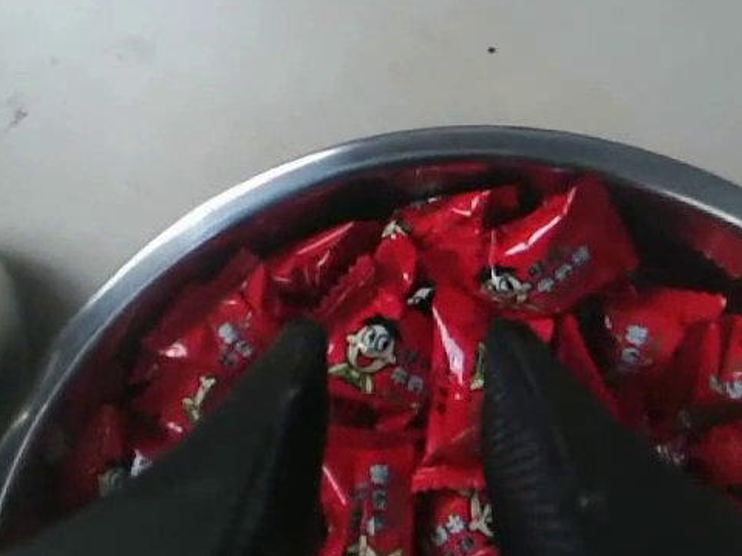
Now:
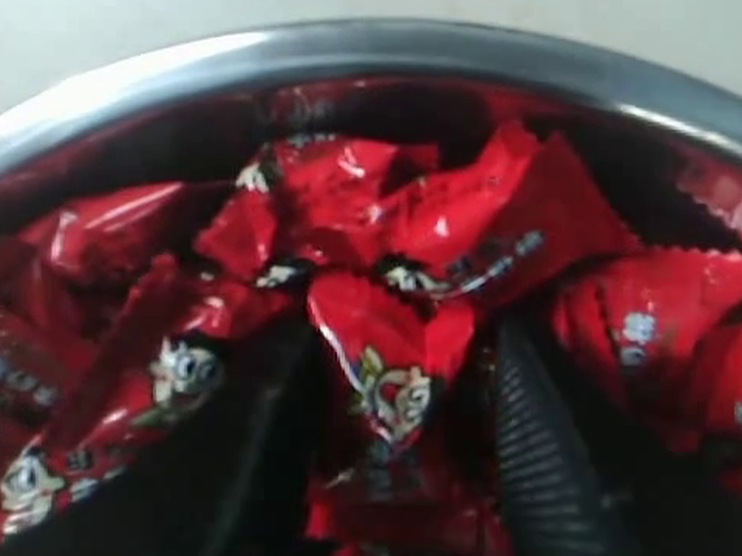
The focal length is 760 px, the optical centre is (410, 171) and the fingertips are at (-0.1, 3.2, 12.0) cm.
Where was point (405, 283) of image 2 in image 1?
[500, 286]
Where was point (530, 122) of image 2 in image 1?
[572, 183]
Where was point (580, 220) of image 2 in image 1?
[613, 241]
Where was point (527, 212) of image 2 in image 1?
[578, 231]
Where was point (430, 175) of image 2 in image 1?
[511, 215]
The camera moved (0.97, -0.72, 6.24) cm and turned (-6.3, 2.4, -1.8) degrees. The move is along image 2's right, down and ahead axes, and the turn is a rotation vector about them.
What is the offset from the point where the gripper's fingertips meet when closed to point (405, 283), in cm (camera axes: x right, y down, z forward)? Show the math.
In image 1: (500, 286)
Lens distortion: small
With the camera's turn undone = (500, 286) rotated by (6.3, -2.4, 1.8) degrees = (465, 204)
Shift in y = 204 − 283 = -79 px
Pixels from centre = 204 − 171 = 33 px
Depth = (focal length × move down − pixels from centre × move ahead) ÷ shift = (760 × (-0.72) − 33 × 6.24) ÷ (-79) = (-547.2 − 205.92) ÷ (-79) = -753.12 ÷ (-79) = 9.5 cm
Right of the camera = (x − centre x) × depth ÷ focal length = (405 − 410) × 9.5 ÷ 760 = -0.1 cm
Down from the camera = (y − centre y) × depth ÷ focal length = (283 − 171) × 9.5 ÷ 760 = 1.4 cm
Offset = (right, down, depth) − fingertips = (-0.1, 1.4, 9.5) − (-0.1, 3.2, 12.0) = (0.0, -1.8, -2.5) cm
Would closing now pinch that exact spot? no
